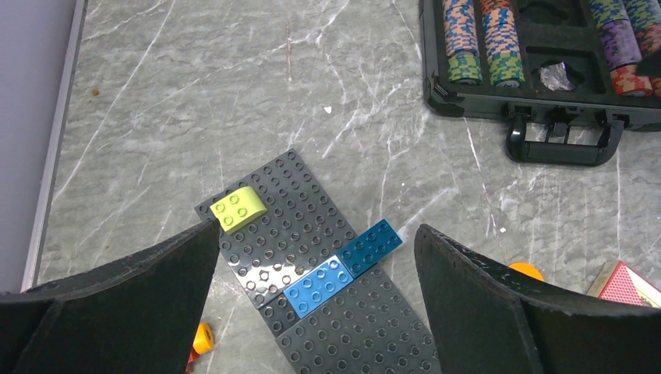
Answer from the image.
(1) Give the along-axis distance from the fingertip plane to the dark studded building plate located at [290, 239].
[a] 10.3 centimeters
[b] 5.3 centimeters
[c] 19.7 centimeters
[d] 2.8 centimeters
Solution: [a]
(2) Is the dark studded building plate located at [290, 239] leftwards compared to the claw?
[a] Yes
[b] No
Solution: [a]
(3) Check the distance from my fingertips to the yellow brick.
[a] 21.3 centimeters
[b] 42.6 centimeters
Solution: [a]
